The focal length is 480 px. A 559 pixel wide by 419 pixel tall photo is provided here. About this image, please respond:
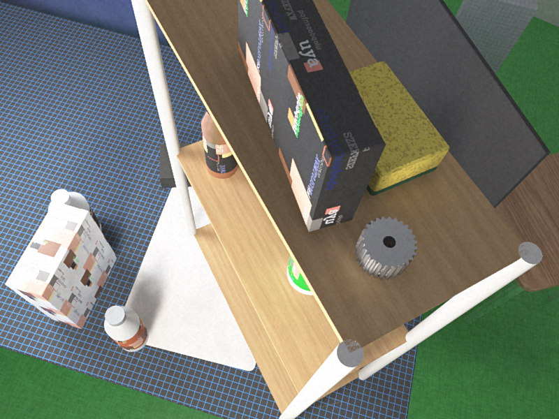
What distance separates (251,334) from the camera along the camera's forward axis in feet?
2.94

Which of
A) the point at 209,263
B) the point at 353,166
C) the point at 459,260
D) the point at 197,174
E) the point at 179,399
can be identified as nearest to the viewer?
the point at 353,166

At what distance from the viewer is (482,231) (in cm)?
37.4

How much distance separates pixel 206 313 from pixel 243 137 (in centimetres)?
58.8

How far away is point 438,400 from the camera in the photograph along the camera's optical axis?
173.6cm

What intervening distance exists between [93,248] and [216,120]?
53.1 centimetres

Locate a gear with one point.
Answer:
(382, 255)

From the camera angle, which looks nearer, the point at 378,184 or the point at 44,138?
the point at 378,184

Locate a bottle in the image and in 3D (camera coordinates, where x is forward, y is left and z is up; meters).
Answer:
(126, 328), at (0.778, 0.247, -0.192)

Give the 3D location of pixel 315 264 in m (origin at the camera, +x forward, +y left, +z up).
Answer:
(0.352, -0.026, -0.040)

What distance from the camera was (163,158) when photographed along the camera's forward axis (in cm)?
102.1

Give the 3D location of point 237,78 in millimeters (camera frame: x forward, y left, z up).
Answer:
(429, 38, 116)

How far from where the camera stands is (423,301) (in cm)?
34.5

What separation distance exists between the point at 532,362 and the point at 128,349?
62.68 inches

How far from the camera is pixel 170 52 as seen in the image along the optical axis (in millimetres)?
1218

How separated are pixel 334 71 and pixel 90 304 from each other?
29.57 inches

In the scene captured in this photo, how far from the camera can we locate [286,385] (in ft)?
2.82

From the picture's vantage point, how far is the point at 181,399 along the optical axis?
2.774 feet

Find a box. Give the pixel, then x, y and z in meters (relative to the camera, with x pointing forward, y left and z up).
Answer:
(64, 265), at (0.754, 0.335, -0.088)
